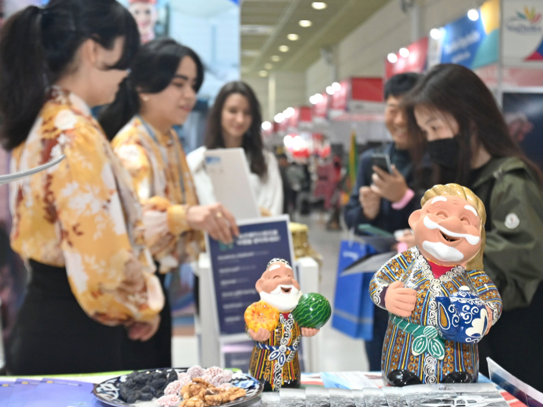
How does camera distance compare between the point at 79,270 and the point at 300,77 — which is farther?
the point at 300,77

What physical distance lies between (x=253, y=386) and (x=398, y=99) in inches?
85.6

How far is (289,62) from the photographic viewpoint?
21562mm

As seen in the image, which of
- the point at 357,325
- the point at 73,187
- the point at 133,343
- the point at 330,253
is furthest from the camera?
the point at 330,253

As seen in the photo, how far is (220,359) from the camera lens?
8.20ft

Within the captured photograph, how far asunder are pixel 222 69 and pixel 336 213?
8.88m

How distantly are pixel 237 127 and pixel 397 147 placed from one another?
32.1 inches

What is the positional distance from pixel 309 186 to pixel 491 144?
15.5 m

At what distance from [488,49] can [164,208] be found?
5109mm

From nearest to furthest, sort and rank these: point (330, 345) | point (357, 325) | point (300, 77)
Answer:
1. point (357, 325)
2. point (330, 345)
3. point (300, 77)

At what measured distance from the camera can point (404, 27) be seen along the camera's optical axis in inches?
508

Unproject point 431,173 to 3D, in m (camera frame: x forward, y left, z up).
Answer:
(2.15, -0.51, 0.10)

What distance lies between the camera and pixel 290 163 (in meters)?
17.2

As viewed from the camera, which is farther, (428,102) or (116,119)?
(116,119)

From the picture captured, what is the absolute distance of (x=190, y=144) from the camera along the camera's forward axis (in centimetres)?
423

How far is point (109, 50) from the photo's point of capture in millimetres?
1790

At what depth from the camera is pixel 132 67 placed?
8.82 ft

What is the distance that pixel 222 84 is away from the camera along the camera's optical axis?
13.5 ft

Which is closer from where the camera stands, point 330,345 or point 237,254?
point 237,254

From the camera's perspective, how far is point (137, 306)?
1.71 metres

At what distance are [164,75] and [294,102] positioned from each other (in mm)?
22072

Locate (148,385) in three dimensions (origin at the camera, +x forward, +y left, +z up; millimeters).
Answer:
(1138, 215, -318)

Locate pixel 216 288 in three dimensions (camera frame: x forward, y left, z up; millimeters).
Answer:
(2317, 196, -300)
